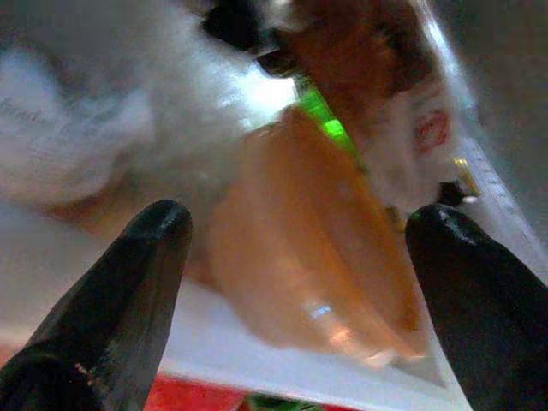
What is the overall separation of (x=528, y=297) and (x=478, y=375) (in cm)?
2.0

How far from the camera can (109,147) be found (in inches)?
7.48

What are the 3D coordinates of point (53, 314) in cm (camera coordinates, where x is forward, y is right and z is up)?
(6.0, -3.9, -2.0)

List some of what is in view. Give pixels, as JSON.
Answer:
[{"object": "orange bowl", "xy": [308, 247]}]

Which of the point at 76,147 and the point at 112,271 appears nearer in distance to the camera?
the point at 112,271

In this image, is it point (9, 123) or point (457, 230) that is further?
point (9, 123)

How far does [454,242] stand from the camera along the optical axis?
7.9 cm

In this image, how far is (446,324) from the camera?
81 millimetres

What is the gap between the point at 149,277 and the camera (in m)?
0.068

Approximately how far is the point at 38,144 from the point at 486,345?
17.7cm

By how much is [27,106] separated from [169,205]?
100mm

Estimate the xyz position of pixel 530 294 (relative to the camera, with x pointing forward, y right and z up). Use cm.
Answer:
(6.3, 4.6, -1.7)

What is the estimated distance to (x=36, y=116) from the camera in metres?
0.148

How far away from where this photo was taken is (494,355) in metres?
0.064

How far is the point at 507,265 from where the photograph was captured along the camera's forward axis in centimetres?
7.0

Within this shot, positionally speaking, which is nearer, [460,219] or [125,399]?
[125,399]

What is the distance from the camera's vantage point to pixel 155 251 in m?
0.073
